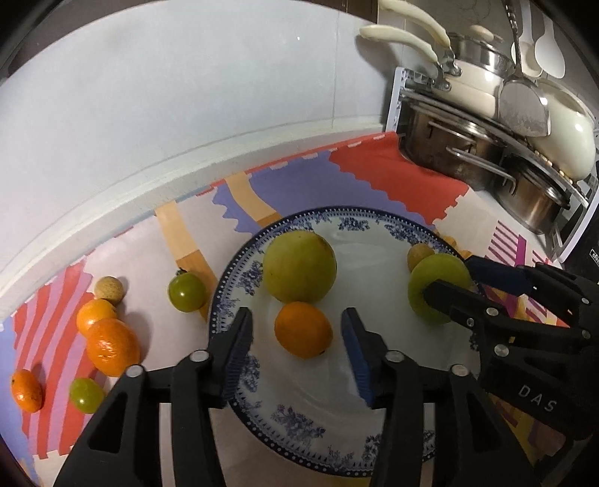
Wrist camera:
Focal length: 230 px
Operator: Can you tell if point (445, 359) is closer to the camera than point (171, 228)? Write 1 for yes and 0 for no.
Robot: 1
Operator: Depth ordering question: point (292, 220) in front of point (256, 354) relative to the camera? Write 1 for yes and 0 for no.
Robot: 0
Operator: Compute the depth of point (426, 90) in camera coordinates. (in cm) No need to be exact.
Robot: I'd say 29 cm.
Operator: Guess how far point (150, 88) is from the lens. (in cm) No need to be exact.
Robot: Around 14 cm.
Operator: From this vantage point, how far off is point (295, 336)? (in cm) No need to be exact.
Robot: Depth: 12 cm.
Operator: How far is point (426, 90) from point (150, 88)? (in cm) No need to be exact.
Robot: approx 43 cm
